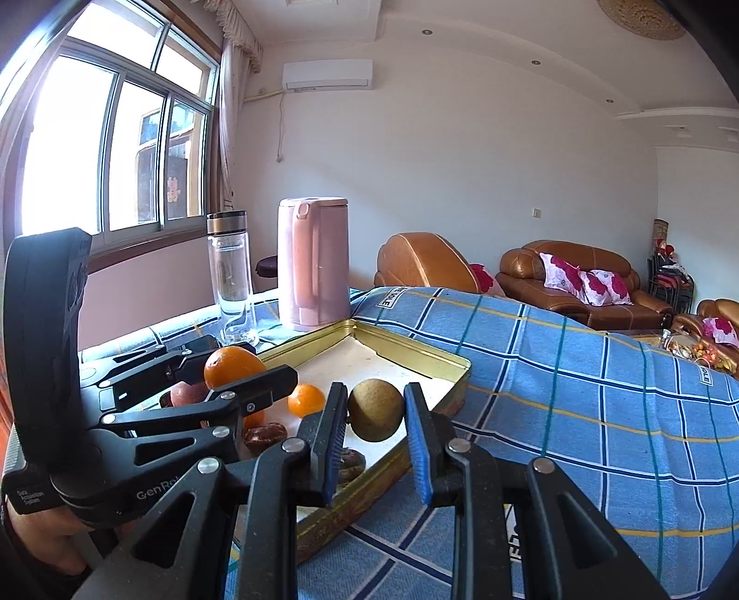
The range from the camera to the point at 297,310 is 0.48 m.
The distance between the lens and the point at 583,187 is 2.28 m.
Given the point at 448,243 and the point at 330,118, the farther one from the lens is the point at 330,118.
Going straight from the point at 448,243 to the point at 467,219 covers 1.16 m.
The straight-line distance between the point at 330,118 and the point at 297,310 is 2.35 m.
